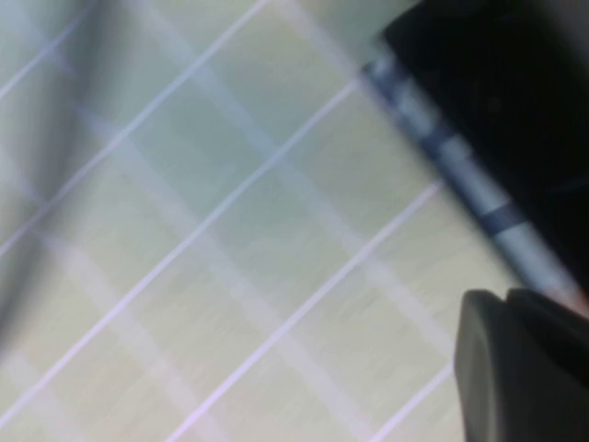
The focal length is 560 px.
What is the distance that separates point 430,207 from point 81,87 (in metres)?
0.144

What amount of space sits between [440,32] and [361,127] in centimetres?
4.1

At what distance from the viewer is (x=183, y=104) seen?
21.8cm

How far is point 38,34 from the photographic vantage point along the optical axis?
231mm

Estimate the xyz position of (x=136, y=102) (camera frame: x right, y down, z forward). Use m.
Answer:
(-0.062, -0.051, 0.222)

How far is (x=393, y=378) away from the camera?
0.191 m

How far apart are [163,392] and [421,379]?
9.3 cm

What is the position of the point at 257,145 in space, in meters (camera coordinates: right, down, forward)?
(-0.013, -0.033, 0.209)

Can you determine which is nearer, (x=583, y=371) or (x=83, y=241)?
(x=583, y=371)

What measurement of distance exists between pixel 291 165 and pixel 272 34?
52 mm

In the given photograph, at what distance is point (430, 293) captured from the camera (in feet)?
0.633

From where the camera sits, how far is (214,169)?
8.32 inches

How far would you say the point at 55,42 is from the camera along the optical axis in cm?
22.9

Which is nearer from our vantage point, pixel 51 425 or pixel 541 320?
pixel 541 320

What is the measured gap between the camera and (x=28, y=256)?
0.720 feet

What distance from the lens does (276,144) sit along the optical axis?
20.8 cm

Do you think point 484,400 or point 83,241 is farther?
point 83,241

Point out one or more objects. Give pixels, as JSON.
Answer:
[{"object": "case", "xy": [515, 92]}]
